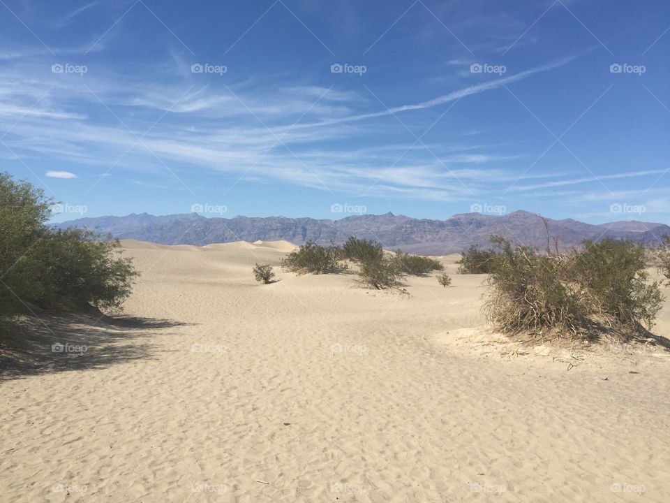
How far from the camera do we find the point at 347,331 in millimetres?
13031

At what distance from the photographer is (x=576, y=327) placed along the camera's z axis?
10055 millimetres

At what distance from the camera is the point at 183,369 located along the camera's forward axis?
9.10 m

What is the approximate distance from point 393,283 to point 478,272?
15298mm

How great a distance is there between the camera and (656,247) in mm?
27266

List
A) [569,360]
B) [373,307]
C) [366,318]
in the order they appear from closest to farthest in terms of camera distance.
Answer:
1. [569,360]
2. [366,318]
3. [373,307]

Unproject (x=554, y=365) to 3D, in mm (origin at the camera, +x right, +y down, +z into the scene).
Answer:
(4700, 2428, 9156)

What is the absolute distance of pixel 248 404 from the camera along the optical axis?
7070mm

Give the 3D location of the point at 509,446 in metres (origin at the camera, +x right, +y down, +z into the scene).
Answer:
(2.23, 2.49, 5.46)

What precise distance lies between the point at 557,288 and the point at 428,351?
134 inches

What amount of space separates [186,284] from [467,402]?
2220 centimetres

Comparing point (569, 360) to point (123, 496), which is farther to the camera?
point (569, 360)

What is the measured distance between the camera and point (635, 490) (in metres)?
4.42

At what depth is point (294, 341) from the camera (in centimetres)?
1198

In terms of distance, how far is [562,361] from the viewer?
9258 millimetres

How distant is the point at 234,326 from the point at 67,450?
31.0 ft

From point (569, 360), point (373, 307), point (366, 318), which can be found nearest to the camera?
point (569, 360)

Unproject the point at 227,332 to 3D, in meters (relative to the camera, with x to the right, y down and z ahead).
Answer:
(-3.42, 2.55, 13.55)

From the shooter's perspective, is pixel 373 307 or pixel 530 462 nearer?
pixel 530 462

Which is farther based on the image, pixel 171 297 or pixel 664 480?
pixel 171 297

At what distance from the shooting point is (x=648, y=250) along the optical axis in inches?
1044

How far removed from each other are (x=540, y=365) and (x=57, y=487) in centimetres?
876

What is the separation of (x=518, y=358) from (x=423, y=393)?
11.0 feet
